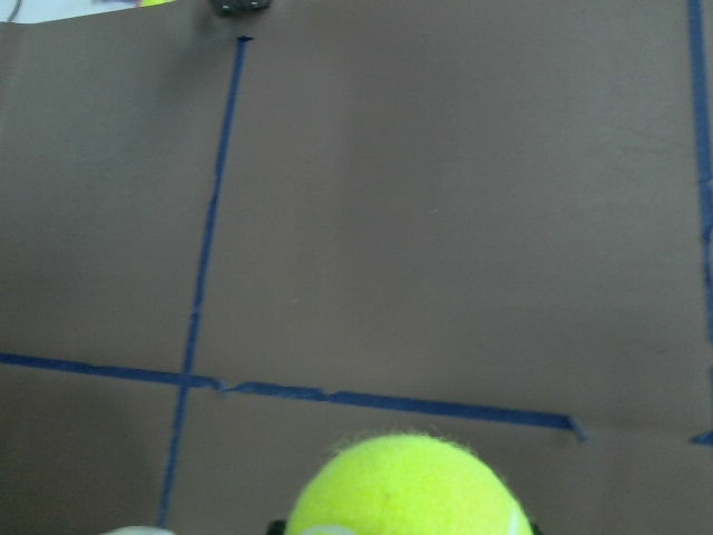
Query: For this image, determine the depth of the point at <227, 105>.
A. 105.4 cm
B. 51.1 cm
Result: B. 51.1 cm
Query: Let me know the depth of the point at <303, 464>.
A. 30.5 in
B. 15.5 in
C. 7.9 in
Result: B. 15.5 in
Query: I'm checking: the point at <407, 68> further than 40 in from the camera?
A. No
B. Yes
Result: A. No
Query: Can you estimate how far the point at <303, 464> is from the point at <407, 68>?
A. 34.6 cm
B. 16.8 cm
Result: A. 34.6 cm
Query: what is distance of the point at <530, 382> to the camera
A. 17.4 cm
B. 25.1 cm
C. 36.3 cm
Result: C. 36.3 cm
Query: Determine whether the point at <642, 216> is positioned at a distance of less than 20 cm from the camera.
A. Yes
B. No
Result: B. No
